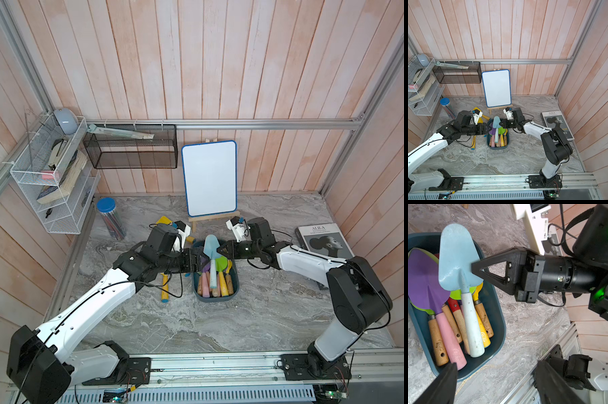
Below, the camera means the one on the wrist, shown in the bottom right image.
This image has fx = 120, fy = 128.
Query: What's the forward offset of the purple shovel at (426, 280) from the fingertips along the tool axis?
[A] 15.1 cm
[B] 7.3 cm
[C] 64.6 cm
[D] 31.2 cm
Result: A
Query: How far forward must the end effector still travel before its fingertips draw level with the storage box at (496, 307)?
[A] 31.7 cm
[B] 18.3 cm
[C] 54.8 cm
[D] 94.6 cm
Result: B
Query: I need to center on the purple shovel at (426, 280). Shift left or right?
[A] right
[B] left
Result: B
Query: What's the left-right separation from the fingertips to the storage box at (496, 307)?
Result: left: 0.2 cm
